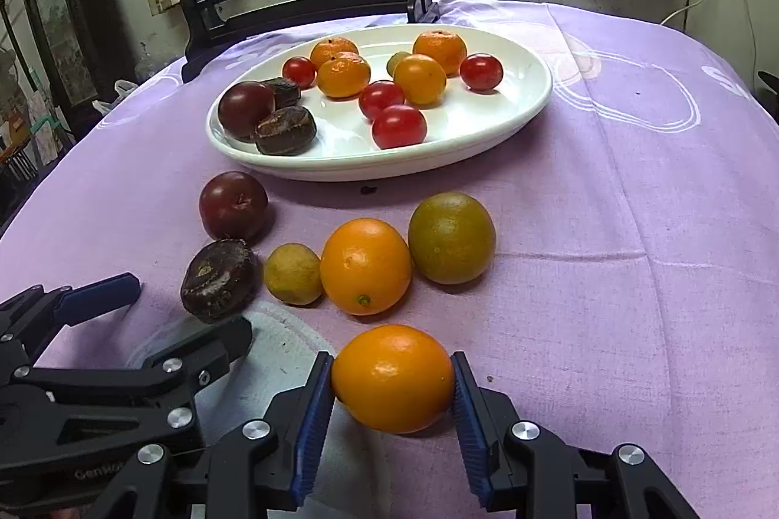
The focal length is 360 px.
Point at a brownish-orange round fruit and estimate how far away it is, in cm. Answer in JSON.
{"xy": [441, 45], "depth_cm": 24.8}
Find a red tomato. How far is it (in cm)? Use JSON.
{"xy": [398, 125], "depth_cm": 18.5}
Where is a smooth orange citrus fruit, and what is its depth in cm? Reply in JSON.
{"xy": [395, 380], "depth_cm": 9.8}
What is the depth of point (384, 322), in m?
0.150
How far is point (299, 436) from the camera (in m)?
0.077
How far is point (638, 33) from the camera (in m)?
0.314
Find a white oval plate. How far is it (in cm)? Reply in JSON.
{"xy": [342, 133], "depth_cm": 23.2}
